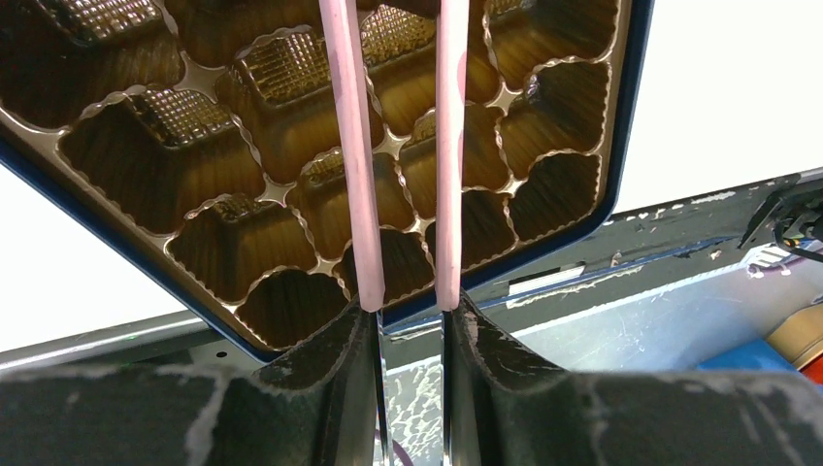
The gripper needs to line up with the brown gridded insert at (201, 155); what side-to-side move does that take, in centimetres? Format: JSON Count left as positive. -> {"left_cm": 8.2}
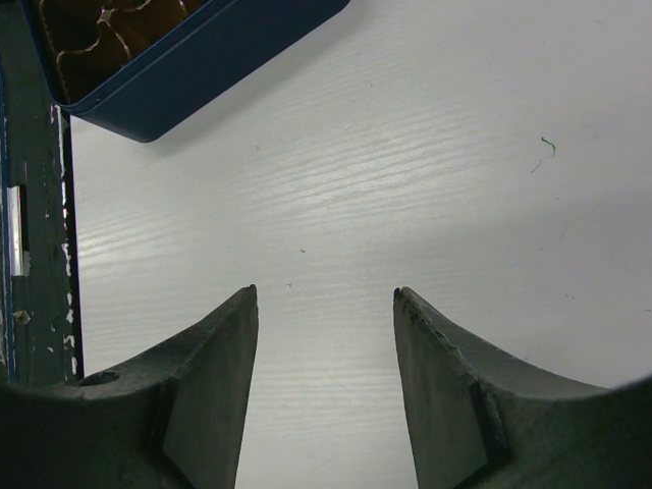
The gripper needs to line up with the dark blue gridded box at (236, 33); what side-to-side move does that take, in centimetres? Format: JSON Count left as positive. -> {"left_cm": 4.8}
